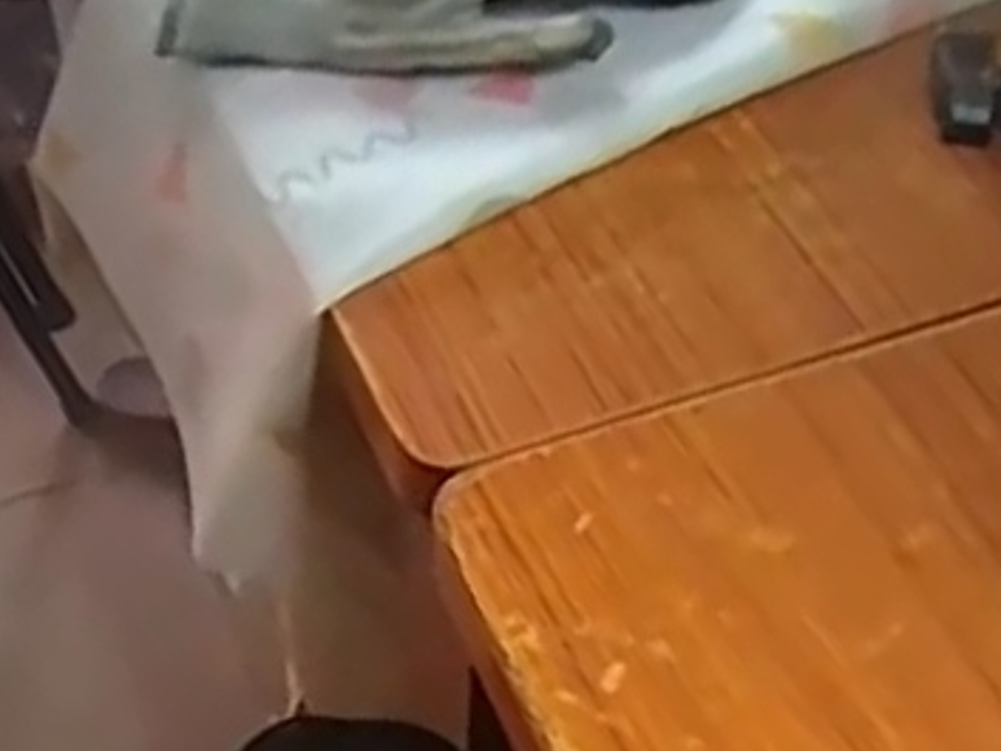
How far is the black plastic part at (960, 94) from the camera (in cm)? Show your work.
Edges: (964, 30), (964, 145)
Physical span ≈ 4.3 cm
Apparent span = 145 - 30 = 115 px
Focal length ≈ 1680 px
Distance = focal length · physical span / apparent span = 1680 · 4.3 / 115 = 62.8 cm
